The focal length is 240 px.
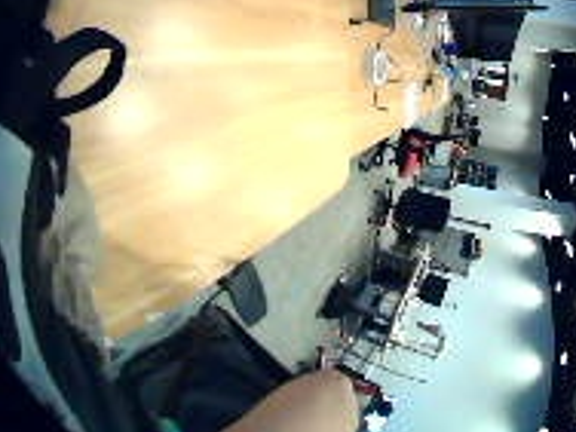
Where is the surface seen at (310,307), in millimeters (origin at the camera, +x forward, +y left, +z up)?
(1994, -161, -765)

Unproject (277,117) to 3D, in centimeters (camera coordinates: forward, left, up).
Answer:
(36.5, 2.2, 15.5)

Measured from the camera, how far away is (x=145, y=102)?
221 millimetres

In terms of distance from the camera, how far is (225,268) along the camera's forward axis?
0.386 m

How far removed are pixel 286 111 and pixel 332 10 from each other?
0.254m

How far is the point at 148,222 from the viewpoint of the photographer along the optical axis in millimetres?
276

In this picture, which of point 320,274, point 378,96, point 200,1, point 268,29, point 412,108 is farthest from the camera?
point 320,274

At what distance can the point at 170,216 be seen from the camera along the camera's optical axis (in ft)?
0.968

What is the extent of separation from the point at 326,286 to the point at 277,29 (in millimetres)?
2027

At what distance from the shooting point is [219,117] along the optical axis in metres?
0.292

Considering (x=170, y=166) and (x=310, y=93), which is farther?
(x=310, y=93)

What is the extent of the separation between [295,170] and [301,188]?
0.045 metres

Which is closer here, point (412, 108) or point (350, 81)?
point (350, 81)

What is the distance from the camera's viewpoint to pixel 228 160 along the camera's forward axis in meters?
0.330

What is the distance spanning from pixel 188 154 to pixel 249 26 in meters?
0.198

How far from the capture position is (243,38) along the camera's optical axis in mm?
268

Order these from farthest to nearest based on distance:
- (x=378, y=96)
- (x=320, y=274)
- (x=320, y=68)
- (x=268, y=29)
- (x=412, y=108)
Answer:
(x=320, y=274)
(x=412, y=108)
(x=378, y=96)
(x=320, y=68)
(x=268, y=29)

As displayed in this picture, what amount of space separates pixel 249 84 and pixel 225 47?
2.54 inches

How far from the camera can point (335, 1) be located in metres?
0.350

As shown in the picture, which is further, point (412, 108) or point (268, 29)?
point (412, 108)

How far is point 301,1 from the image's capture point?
30.2cm

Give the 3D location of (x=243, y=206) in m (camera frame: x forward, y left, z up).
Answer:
(0.379, 0.069, 0.012)

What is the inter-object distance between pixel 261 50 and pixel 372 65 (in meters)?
0.409
